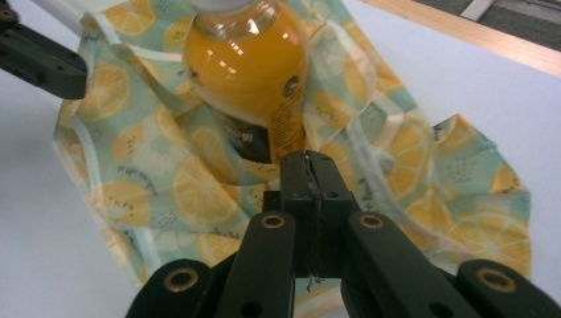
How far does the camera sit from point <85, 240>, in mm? About 231 mm.
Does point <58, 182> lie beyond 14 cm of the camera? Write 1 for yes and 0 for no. 1
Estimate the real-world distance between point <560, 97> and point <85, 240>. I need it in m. Somewhere around 0.413 m.
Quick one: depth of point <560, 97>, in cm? Looks like 24.4 cm.
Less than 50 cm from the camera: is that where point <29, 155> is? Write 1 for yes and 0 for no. 1
